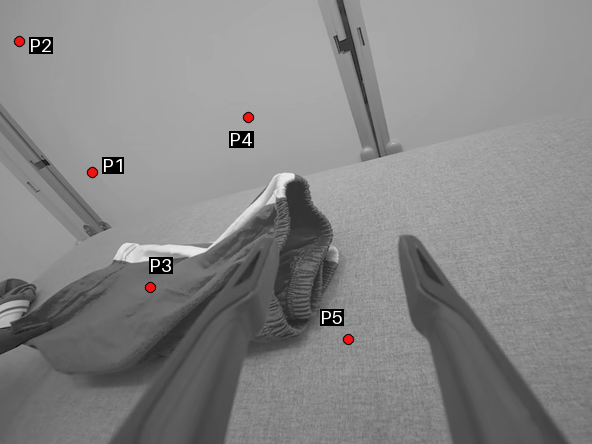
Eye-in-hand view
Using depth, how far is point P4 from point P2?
Looks like 62.1 centimeters.

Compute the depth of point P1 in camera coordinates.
102.7 centimeters.

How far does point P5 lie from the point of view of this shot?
Estimated at 20.8 centimeters.

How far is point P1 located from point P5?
The distance is about 109.2 centimeters.

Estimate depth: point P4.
Depth: 80.5 centimeters.

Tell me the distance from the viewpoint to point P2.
Looks like 81.5 centimeters.

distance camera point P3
It's 28.4 centimeters away.

